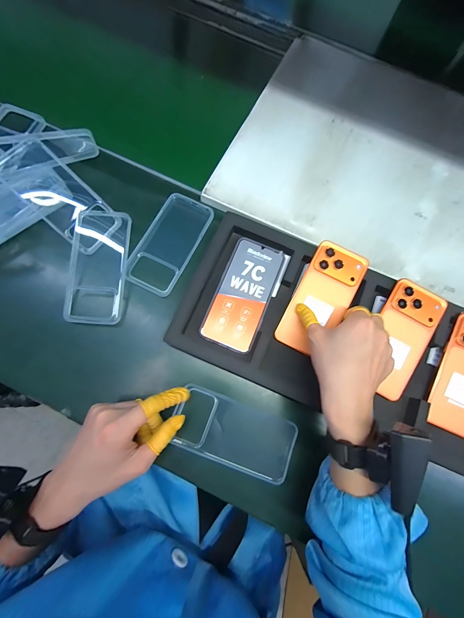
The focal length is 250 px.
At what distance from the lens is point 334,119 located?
1.562 ft

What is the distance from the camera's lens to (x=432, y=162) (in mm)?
462

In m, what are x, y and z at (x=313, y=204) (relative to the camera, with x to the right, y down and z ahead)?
(0.135, -0.172, 0.417)

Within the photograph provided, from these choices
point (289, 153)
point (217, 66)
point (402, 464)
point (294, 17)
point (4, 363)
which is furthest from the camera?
point (294, 17)

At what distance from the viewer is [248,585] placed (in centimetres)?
34.5

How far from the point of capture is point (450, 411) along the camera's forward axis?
34.9 cm

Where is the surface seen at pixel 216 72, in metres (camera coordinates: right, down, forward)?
(-0.075, -1.174, 1.256)

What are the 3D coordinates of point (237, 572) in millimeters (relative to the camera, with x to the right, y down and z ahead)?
(7, 361, 347)

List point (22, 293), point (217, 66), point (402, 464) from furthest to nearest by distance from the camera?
1. point (217, 66)
2. point (22, 293)
3. point (402, 464)

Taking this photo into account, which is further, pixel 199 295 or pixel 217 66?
pixel 217 66

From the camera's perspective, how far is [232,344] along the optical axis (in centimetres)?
36.0

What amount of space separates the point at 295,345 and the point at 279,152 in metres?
0.332

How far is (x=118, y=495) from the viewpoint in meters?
0.371

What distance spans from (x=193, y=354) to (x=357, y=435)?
8.56 inches

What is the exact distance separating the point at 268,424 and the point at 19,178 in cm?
53.0

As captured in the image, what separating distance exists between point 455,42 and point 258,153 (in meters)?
0.869

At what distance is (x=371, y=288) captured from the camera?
373mm

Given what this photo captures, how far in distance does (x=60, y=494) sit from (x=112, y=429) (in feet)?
0.281

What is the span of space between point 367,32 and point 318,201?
1.741 m

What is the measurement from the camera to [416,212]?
0.431 meters

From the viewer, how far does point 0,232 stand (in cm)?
37.3

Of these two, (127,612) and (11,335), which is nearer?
(127,612)
